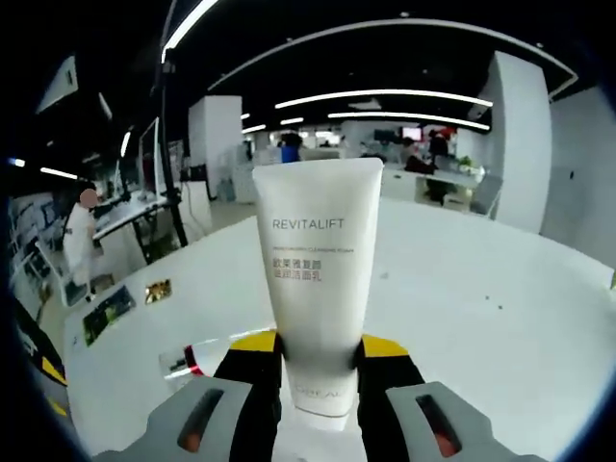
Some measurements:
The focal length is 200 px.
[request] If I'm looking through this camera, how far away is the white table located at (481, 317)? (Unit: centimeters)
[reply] It's roughly 22.6 centimeters from the lens.
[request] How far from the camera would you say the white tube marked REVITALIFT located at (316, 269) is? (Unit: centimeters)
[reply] Roughly 8.0 centimeters from the viewpoint.
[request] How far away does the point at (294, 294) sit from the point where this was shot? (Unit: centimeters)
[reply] 8.4 centimeters, roughly.
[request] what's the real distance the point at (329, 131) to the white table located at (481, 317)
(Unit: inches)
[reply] 190.0 inches
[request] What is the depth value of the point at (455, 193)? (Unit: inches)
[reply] Maybe 87.0 inches.
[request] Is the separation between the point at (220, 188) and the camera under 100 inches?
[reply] No
